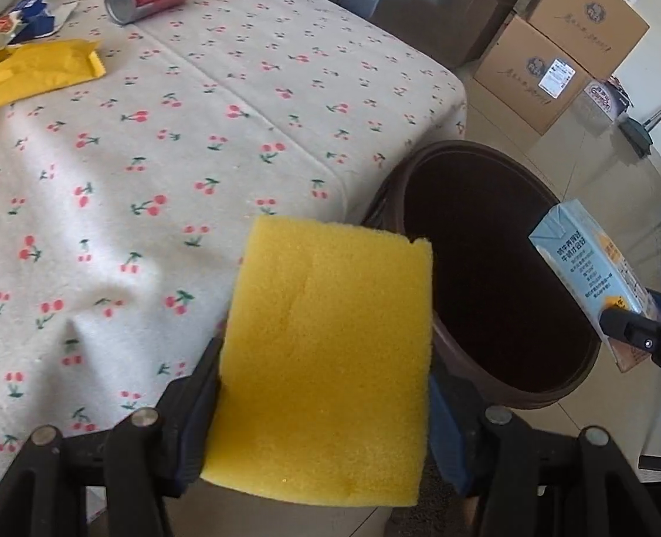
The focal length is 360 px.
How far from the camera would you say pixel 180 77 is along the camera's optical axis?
0.709ft

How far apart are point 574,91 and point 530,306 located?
0.950 metres

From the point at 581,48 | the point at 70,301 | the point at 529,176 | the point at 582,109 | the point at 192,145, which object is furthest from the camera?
the point at 582,109

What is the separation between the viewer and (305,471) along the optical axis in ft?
0.278

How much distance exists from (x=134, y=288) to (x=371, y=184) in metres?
0.158

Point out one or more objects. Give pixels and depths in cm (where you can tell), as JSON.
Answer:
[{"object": "yellow packet", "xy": [36, 74], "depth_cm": 16.4}, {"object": "table", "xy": [100, 238], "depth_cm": 14.7}, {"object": "yellow sponge", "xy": [328, 356], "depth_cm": 9.9}, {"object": "dark brown bin", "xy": [500, 286], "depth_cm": 43.6}, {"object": "torn blue-white wrapper", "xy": [41, 6]}, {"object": "carton", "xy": [590, 268], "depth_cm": 18.0}]

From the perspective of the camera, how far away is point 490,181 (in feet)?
1.188

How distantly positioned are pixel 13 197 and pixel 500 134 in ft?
3.588

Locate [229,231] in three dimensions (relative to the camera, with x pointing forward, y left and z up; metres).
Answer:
(0.168, 0.049, 0.018)

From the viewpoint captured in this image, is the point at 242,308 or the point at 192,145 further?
the point at 192,145

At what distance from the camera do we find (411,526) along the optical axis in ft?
1.198

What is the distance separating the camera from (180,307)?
0.480ft

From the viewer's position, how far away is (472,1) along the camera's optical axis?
2.126 ft

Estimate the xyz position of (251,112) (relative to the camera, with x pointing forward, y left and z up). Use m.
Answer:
(0.214, 0.050, 0.100)

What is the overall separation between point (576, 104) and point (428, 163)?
1.879 metres

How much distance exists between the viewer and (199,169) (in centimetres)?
18.0

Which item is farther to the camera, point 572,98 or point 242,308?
point 572,98

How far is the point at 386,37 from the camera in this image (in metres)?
0.350
